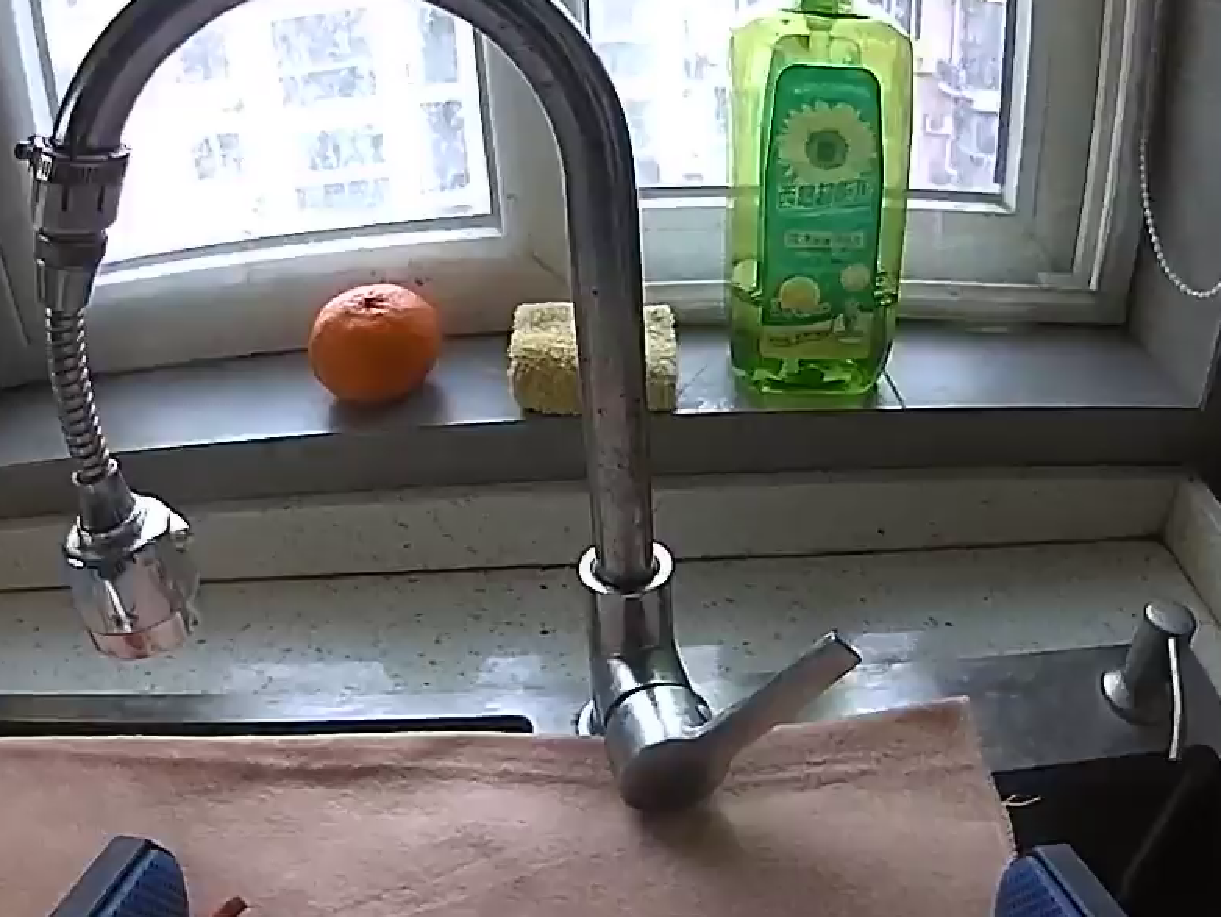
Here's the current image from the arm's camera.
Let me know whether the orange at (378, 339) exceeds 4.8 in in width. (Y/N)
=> N
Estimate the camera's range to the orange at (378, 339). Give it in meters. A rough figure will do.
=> 0.49 m
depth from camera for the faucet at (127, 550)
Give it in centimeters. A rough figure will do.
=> 32 cm
